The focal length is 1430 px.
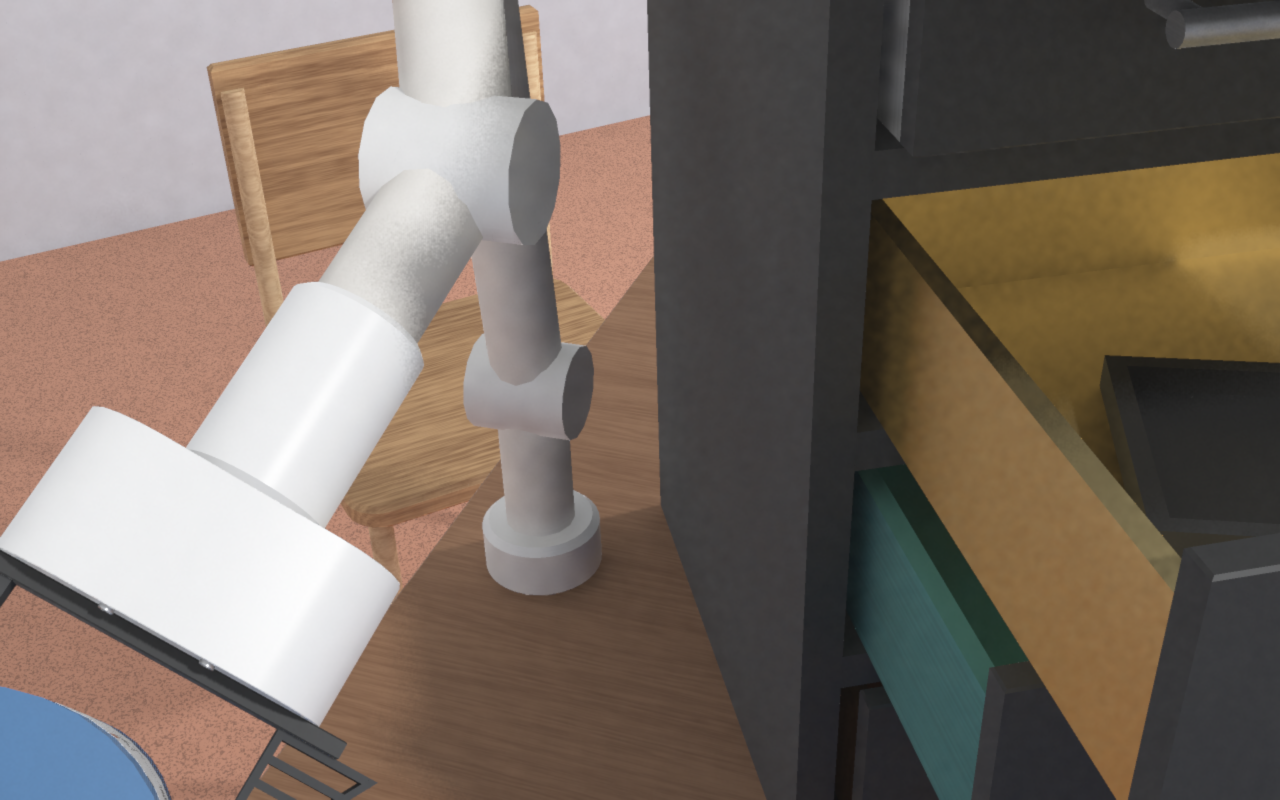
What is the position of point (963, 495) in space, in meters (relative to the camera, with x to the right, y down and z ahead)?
(0.103, 0.031, 0.457)

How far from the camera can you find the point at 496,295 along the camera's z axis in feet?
2.37

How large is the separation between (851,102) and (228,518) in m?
0.23

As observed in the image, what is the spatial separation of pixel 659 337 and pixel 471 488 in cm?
85.3

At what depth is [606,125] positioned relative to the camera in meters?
3.74

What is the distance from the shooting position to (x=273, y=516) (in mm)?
442

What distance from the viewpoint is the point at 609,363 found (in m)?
1.04

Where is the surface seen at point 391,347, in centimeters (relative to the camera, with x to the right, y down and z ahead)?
(-8.2, -1.7, 47.0)

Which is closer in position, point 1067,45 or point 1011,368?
point 1011,368

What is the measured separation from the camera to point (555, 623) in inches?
31.58

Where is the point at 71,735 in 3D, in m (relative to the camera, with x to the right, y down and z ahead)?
(-0.117, 0.069, 0.293)

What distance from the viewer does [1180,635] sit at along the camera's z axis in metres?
0.33

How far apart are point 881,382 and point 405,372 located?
173mm

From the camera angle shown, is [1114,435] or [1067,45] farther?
[1114,435]

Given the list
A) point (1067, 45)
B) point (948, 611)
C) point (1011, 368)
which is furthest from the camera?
point (948, 611)

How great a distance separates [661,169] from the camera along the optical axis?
740 millimetres

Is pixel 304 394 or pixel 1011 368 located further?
pixel 304 394

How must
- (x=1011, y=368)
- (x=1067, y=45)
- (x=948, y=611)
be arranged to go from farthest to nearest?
(x=948, y=611) → (x=1067, y=45) → (x=1011, y=368)

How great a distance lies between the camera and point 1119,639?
36.4 centimetres

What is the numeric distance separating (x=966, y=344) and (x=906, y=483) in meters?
0.25

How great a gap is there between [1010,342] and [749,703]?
0.23 metres

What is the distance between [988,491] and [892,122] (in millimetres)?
129

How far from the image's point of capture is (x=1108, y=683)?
1.224 ft
